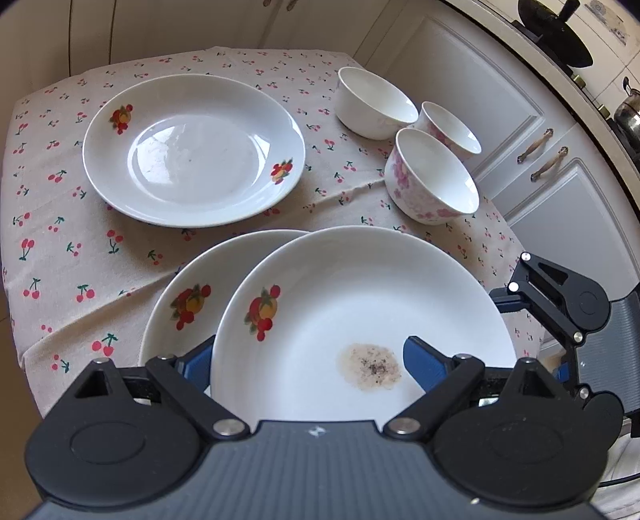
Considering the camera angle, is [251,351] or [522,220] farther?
[522,220]

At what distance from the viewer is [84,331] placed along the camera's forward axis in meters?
0.136

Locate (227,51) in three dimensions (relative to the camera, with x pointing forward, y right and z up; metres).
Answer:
(0.316, -0.123, 0.299)

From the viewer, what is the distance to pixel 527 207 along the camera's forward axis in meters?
0.650

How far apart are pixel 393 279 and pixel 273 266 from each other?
0.259ft

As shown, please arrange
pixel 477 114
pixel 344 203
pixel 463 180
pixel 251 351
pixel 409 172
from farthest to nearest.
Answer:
pixel 477 114 > pixel 463 180 > pixel 344 203 > pixel 409 172 > pixel 251 351

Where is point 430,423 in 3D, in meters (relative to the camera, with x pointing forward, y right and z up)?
(0.061, 0.027, -0.037)

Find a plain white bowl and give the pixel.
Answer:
[372,104]

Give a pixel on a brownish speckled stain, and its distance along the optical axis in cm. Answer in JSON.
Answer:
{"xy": [370, 366], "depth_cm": 16.3}

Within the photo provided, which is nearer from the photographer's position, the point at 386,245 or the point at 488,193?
the point at 386,245

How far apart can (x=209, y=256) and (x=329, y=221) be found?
12.0 cm

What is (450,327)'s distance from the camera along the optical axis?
0.179m

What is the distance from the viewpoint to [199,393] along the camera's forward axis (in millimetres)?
74

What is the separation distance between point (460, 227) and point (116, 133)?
377 millimetres

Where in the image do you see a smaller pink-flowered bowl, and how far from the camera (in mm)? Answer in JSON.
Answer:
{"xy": [452, 128], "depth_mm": 394}

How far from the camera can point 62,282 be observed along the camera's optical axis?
14.0cm

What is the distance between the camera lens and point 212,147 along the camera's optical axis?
236 mm

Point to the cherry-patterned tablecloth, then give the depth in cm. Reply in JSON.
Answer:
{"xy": [80, 248], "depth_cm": 15.4}

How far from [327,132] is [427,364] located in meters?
0.276

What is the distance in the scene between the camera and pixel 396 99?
1.108 ft

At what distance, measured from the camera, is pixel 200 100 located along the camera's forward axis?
0.238m
